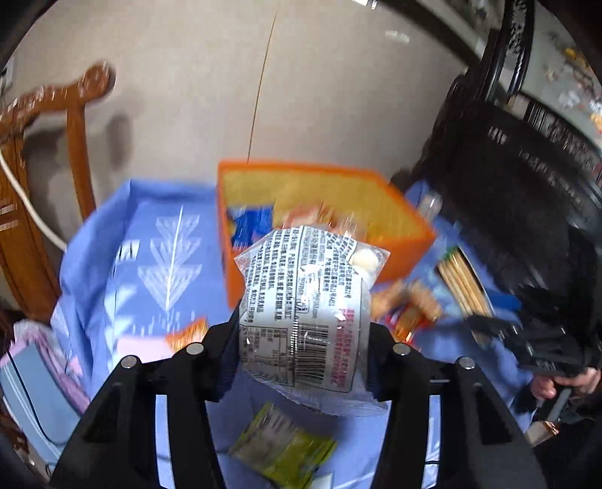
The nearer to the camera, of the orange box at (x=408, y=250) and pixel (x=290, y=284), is pixel (x=290, y=284).
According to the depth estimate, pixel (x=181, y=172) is four hundred fifty millimetres from the camera.
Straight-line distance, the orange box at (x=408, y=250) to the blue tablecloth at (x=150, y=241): four hundred thirty-six millimetres.
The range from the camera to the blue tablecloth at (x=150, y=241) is three hundred fifty-two millimetres.
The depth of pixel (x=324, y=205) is five hundred five millimetres.
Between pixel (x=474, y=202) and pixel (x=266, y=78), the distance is six hundred twenty-eight millimetres.
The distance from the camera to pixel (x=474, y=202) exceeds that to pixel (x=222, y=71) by one hundred eighty-nine millimetres.
